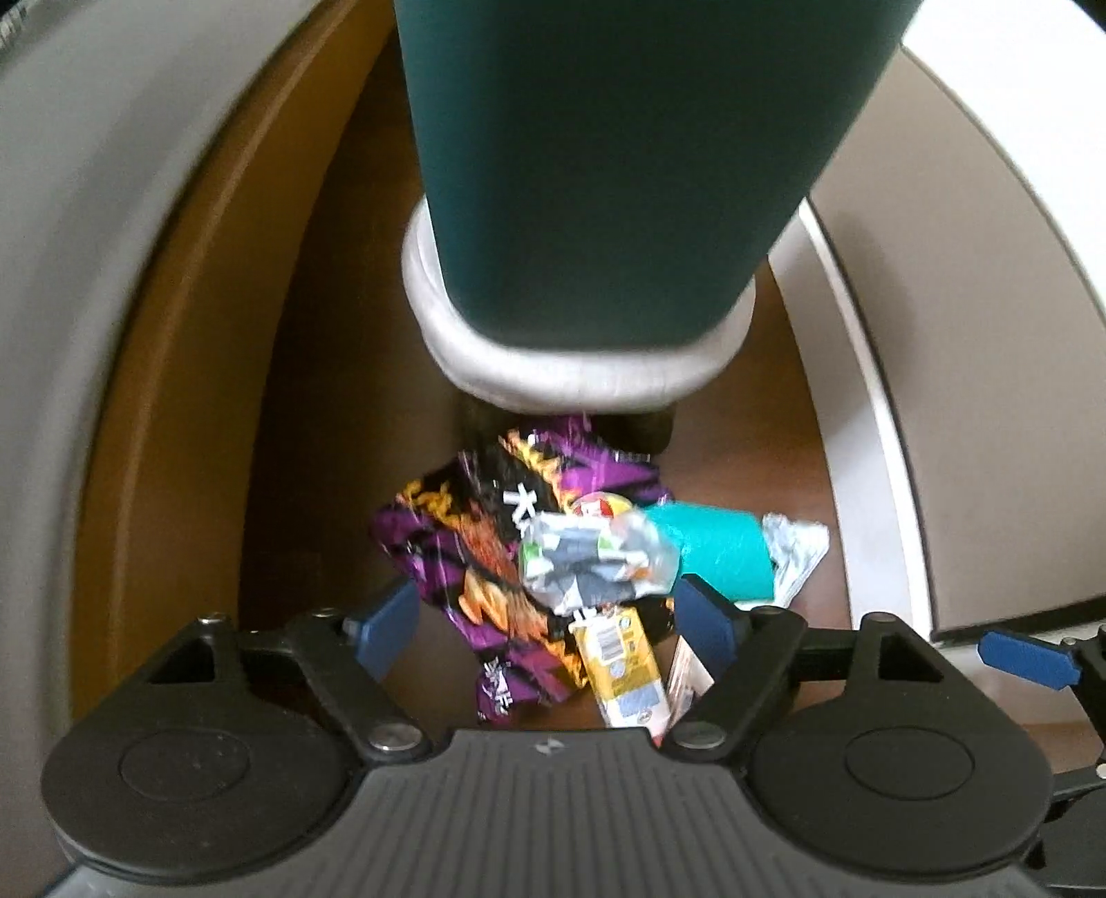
As for the floor litter and the green bin, the farther away is the floor litter.
A grasp on the floor litter requires a jaw opening of about 6.1 cm.
In the real scene, the green bin at (x=622, y=158) and the floor litter at (x=554, y=552) are separated by 25.5 cm, point to point.
